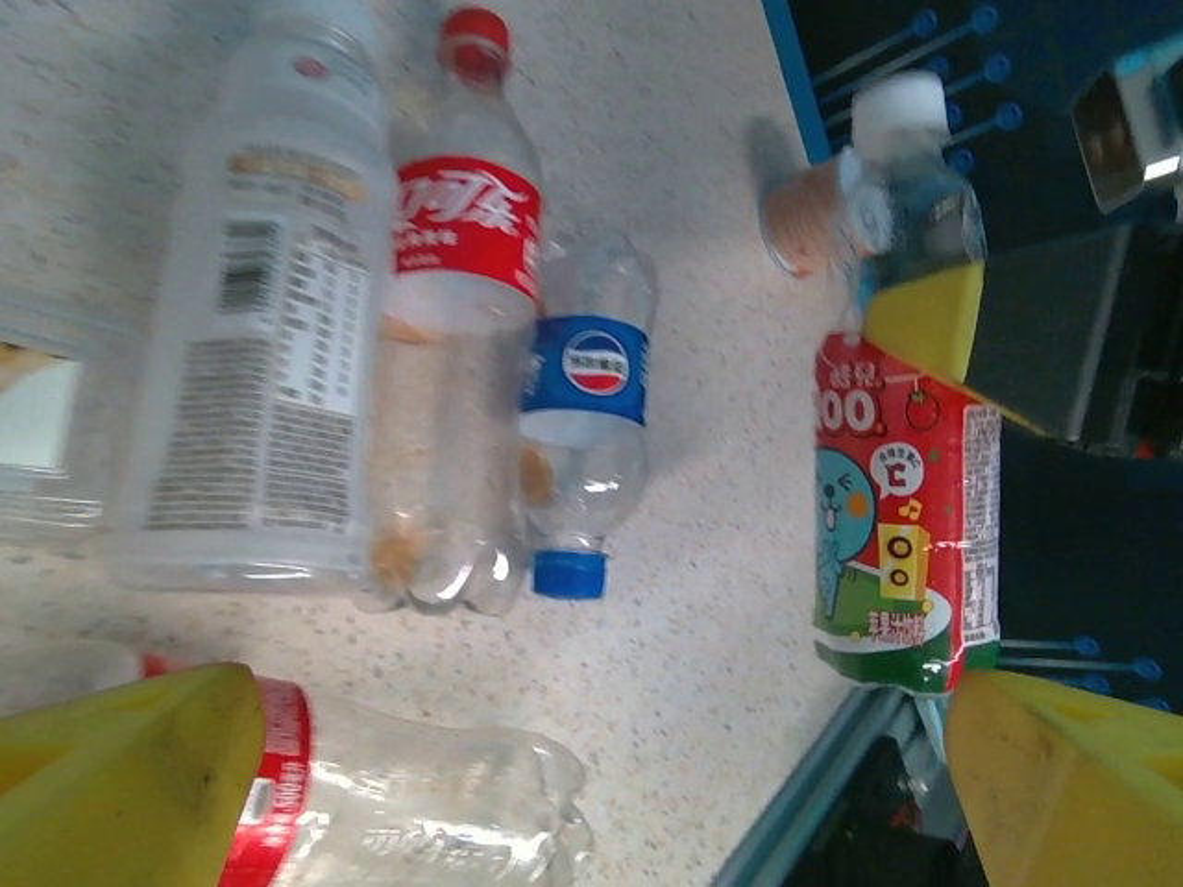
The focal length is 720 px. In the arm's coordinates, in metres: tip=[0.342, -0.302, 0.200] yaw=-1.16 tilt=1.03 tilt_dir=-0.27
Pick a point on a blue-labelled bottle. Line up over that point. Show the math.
Blue-labelled bottle: at (585, 462)
Spot straight below the gripper: (172, 658)
Gap right in the image: about 0.126 m
Gap up in the image: about 0.074 m
Image right, in the arm's axes = (cos(yaw), sin(yaw)) = (cos(-1.16), sin(-1.16)) = (0.399, -0.917)
Image up, in the arm's axes = (-sin(yaw), cos(yaw)) = (0.917, 0.399)
Move = gap right * image right + gap up * image up = 0.126 * (0.399, -0.917) + 0.074 * (0.917, 0.399) = (0.118, -0.086) m
Target = tip + move = (0.342, -0.302) + (0.118, -0.086) = (0.460, -0.388) m
Length of the move = sqrt(0.118^2 + (-0.086)^2) = 0.146 m
Already lined up (within 0.02 m)? 0.146 >= 0.02, so no
